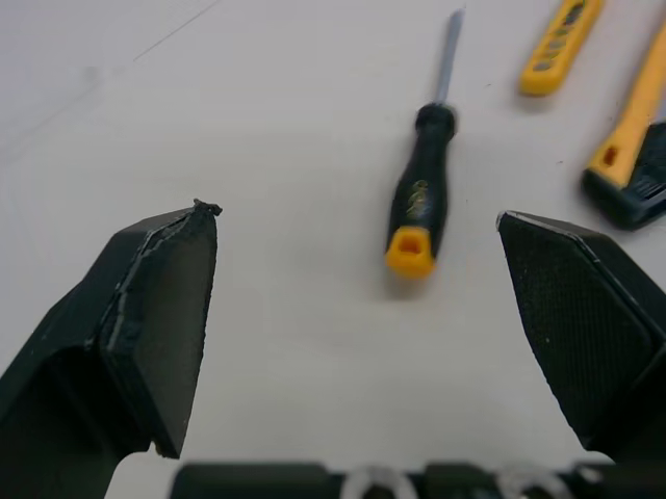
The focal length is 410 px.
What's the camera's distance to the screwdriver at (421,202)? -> Estimated at 14.9 cm.
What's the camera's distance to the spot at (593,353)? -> Estimated at 6.5 cm.
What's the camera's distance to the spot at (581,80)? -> Estimated at 18.2 cm.
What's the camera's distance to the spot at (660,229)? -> Estimated at 14.7 cm.
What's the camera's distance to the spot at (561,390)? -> Estimated at 7.4 cm.
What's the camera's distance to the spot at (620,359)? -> Estimated at 5.9 cm.
